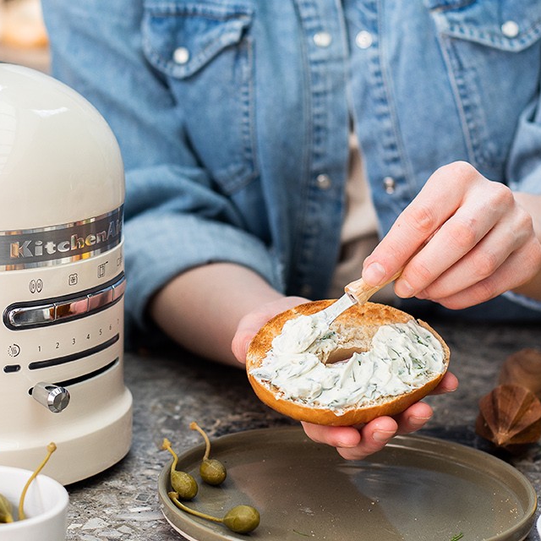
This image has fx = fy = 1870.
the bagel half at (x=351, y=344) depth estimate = 112.9 centimeters
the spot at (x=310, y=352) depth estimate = 109.1 centimeters
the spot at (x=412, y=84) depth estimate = 141.3 centimeters
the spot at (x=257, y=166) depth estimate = 143.5 centimeters
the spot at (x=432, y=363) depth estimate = 109.4 centimeters
